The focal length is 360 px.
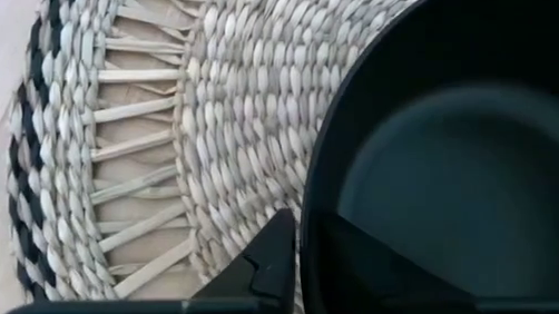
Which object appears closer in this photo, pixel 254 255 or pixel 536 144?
pixel 254 255

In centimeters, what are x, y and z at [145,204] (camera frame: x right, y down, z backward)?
(-5.3, 1.9, -14.0)

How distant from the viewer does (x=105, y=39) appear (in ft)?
0.49

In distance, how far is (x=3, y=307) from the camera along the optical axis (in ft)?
0.43

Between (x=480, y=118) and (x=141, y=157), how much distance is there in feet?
0.44

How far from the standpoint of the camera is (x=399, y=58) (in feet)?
0.37

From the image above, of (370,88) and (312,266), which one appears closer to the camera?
(312,266)

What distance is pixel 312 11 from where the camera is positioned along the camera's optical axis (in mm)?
159

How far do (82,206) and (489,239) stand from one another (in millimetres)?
157

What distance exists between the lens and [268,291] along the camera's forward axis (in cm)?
6.0

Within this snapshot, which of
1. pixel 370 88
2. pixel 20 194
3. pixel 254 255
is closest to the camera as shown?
pixel 254 255

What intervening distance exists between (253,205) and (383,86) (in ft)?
0.21

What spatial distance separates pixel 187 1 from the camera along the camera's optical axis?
0.16 m

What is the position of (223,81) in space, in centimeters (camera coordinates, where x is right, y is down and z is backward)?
(-2.4, -3.2, -15.1)

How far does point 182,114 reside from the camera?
147 mm

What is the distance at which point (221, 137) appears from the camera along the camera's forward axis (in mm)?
146

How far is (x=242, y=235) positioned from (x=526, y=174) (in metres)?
0.11

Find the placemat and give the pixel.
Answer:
(131, 120)
